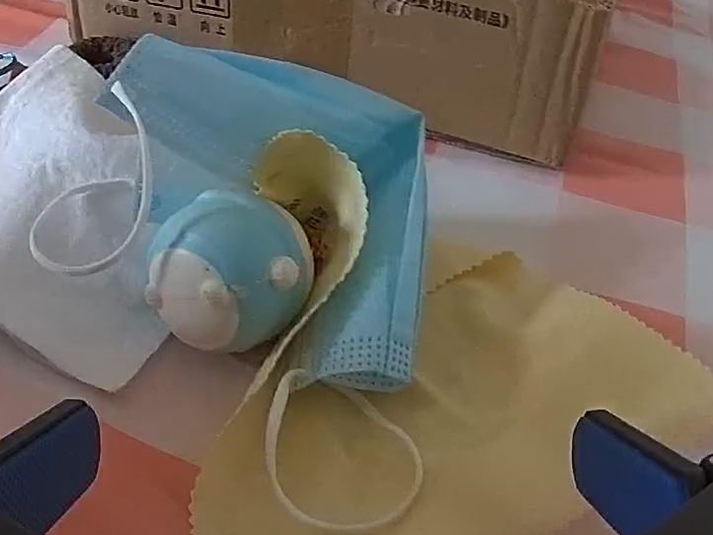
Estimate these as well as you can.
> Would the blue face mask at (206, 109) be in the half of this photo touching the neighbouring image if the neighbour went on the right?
No
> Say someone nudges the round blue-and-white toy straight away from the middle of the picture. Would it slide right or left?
Left
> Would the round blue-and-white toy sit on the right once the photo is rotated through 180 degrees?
Yes
